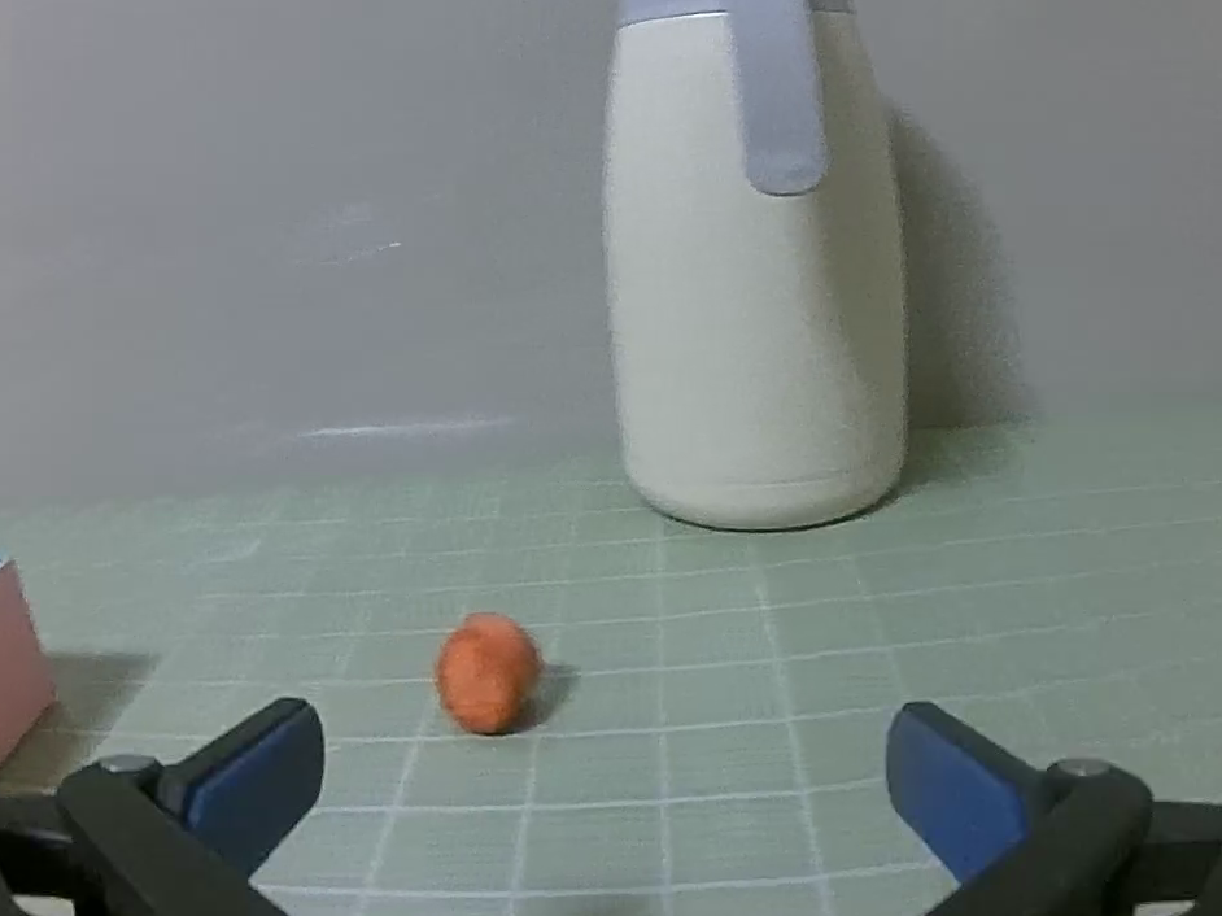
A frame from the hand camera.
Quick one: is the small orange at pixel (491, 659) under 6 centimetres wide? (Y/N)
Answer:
Y
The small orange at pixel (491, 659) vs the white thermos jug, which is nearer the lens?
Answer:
The small orange
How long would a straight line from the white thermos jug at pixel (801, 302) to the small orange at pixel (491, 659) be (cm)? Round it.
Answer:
18 centimetres
